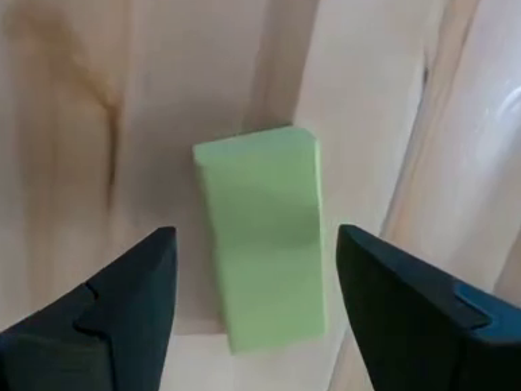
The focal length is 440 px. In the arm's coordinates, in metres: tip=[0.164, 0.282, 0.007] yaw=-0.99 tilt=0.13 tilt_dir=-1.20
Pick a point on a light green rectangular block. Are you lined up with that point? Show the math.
Light green rectangular block: pixel (261, 250)
Where the gripper would land: (257, 226)
Gap right in the image: about 0.002 m
Gap up in the image: about -0.008 m
Image right, in the arm's axes = (cos(yaw), sin(yaw)) = (cos(-0.99), sin(-0.99)) = (0.549, -0.836)
Image up, in the arm's axes = (-sin(yaw), cos(yaw)) = (0.836, 0.549)
Move = gap right * image right + gap up * image up = 0.002 * (0.549, -0.836) + (-0.008) * (0.836, 0.549) = (-0.006, -0.006) m
Target = tip + move = (0.164, 0.282) + (-0.006, -0.006) = (0.158, 0.276) m
Distance to move = sqrt((-0.006)^2 + (-0.006)^2) = 0.008 m
Lined up (within 0.02 m)? 0.008 < 0.02, so yes
